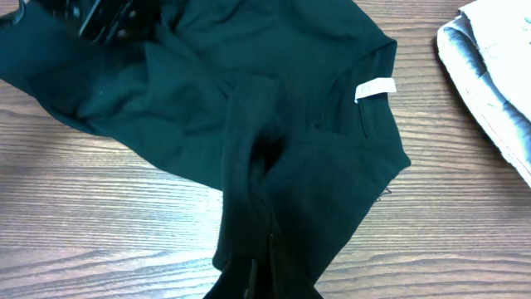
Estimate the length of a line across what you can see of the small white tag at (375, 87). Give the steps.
Physical span: about 4.7 cm
Opposite edges: (356, 93), (394, 82)
Apparent span = sqrt((394 - 356)^2 + (93 - 82)^2) = 40 px
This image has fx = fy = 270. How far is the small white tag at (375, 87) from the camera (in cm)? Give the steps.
Depth = focal length * physical span / apparent span = 270 * 4.7 / 40 = 31.7 cm
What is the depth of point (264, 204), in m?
0.291
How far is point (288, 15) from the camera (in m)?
0.322
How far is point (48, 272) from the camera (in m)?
0.287
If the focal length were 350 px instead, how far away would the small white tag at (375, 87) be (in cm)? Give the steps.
Depth = focal length * physical span / apparent span = 350 * 4.7 / 40 = 41.1 cm
